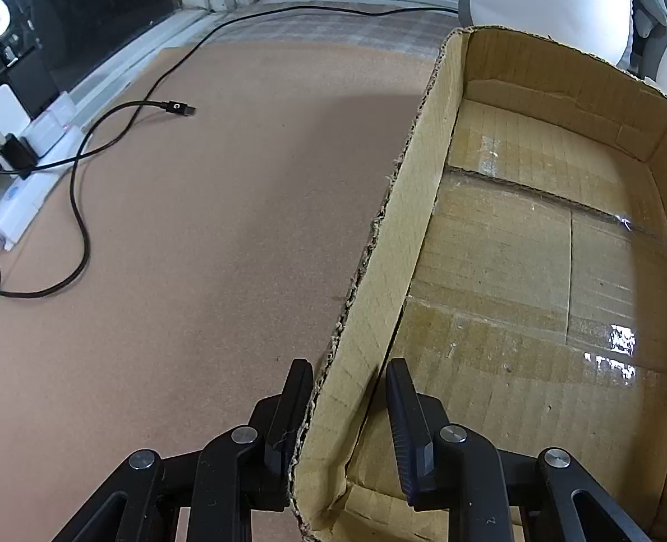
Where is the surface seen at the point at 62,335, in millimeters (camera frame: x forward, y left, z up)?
(159, 166, -38)

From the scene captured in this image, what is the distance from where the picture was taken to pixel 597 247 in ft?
0.469

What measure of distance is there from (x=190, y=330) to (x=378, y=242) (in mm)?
106

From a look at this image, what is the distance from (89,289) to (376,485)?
0.190 m

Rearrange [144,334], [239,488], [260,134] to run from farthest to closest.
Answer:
1. [260,134]
2. [144,334]
3. [239,488]

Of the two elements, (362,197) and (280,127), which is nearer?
(362,197)

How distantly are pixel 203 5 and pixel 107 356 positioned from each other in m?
0.493

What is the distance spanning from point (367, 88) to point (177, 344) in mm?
213

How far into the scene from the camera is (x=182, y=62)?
30.4cm

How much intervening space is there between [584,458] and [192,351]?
181mm

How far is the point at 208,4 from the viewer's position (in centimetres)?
37.1

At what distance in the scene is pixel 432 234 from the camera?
157mm

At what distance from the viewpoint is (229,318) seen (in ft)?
0.504

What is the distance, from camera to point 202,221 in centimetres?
18.4

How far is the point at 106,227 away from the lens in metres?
0.194

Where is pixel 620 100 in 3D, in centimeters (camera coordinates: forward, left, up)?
(14.8, -18.9, 11.7)

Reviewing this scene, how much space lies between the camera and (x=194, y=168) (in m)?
0.208

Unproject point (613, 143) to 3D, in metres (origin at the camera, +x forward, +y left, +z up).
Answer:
(0.173, -0.200, 0.094)

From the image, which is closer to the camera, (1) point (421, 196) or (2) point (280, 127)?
(1) point (421, 196)

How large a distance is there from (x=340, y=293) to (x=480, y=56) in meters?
0.179

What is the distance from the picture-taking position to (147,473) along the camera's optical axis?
60mm

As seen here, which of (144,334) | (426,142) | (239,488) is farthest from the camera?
(144,334)

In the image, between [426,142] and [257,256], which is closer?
[426,142]
